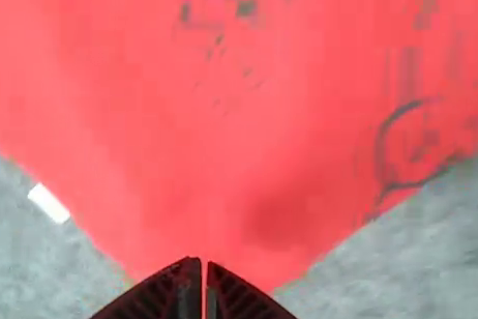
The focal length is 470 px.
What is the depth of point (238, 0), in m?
0.135
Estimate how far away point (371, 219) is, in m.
0.173
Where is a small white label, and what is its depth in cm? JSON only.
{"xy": [50, 203], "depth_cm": 18.5}
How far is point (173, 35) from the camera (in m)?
0.142
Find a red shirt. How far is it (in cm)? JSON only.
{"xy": [235, 103], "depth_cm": 15.3}
